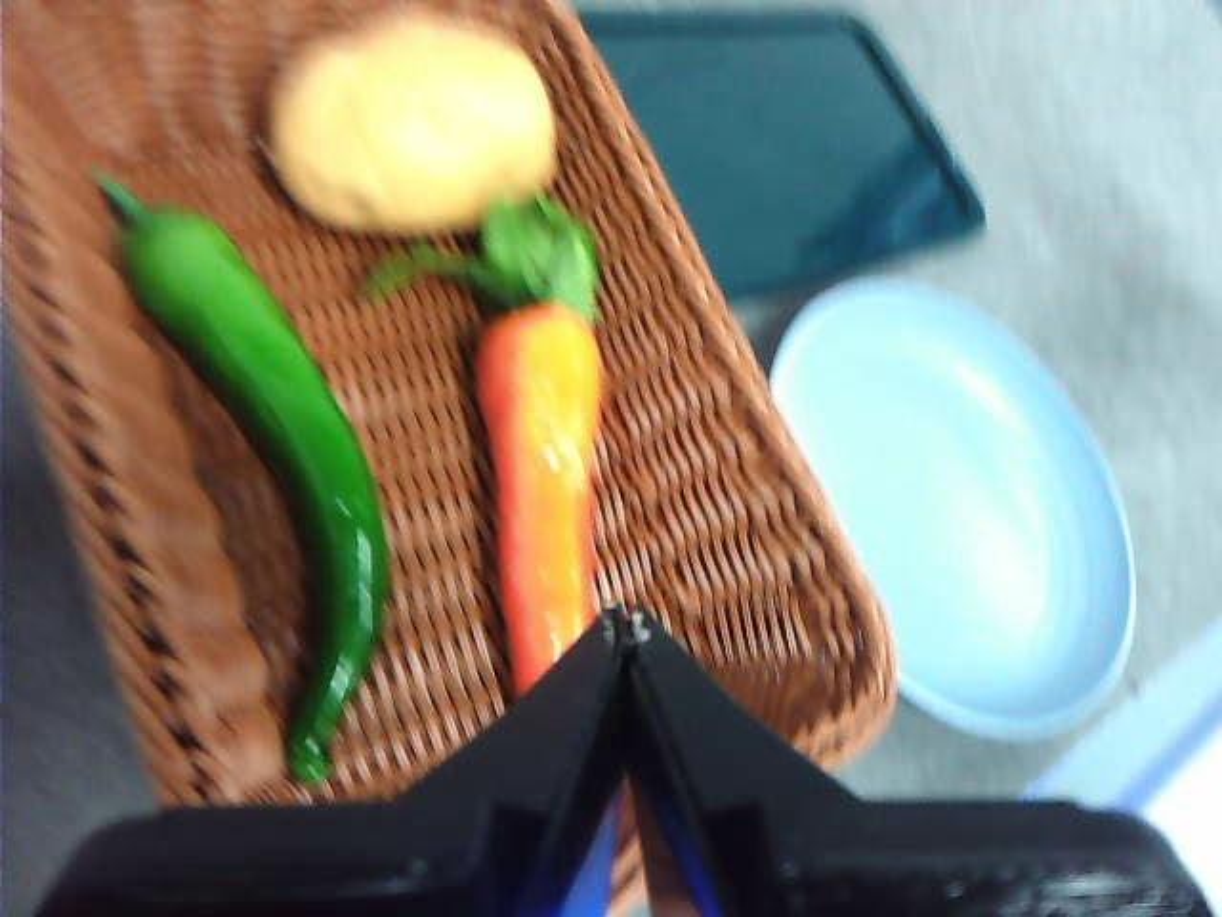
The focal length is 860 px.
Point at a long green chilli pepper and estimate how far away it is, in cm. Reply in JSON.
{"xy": [270, 409], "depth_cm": 23.6}
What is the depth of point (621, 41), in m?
0.416
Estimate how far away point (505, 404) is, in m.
0.268
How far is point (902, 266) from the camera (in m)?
0.449
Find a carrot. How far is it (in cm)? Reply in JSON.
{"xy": [539, 488], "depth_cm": 26.5}
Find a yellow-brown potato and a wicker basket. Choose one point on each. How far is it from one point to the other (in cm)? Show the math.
Yellow-brown potato: pixel (411, 125), depth ≈ 26.0 cm
Wicker basket: pixel (764, 480), depth ≈ 28.3 cm
Gap across the image ≈ 15.3 cm
Depth gap = 28.3 - 26.0 = 2.3 cm
Total distance = sqrt(gap across the image^2 + depth gap^2) = sqrt(15.3^2 + 2.3^2) = 15.5 cm
